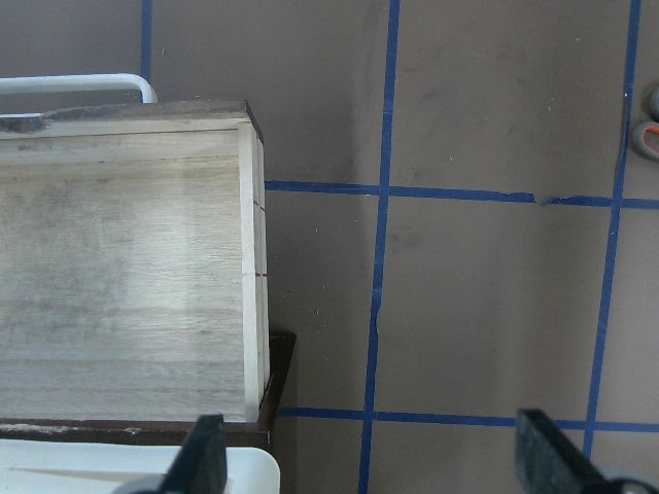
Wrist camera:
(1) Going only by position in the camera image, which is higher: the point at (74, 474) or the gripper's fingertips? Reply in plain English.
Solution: The gripper's fingertips are higher in the camera image.
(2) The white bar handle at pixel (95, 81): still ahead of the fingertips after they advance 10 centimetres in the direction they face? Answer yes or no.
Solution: yes
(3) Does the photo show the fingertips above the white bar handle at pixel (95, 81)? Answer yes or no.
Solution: No.
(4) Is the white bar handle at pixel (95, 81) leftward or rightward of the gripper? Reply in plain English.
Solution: Relative to the gripper, the white bar handle at pixel (95, 81) is on the left.
